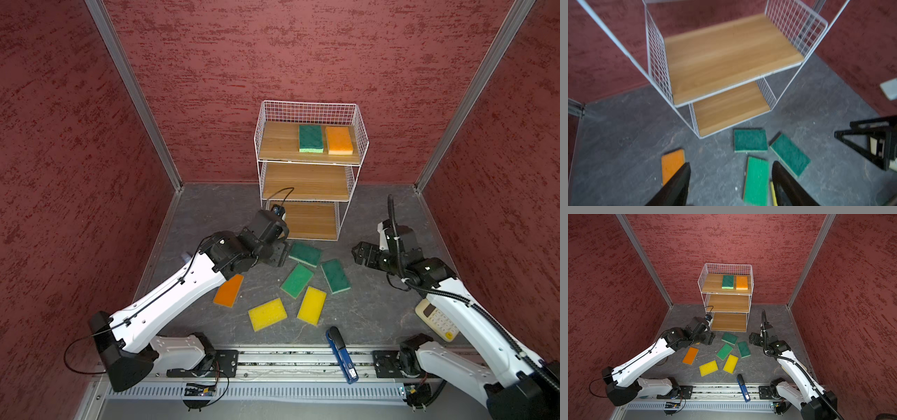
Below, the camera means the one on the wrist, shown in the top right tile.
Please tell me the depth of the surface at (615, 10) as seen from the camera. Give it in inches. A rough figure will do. 13
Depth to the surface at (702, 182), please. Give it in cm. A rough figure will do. 37
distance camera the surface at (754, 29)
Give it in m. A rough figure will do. 0.31
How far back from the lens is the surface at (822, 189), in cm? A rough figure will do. 36
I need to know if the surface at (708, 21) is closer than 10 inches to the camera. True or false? false
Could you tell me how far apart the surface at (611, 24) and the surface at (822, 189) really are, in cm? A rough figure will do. 80
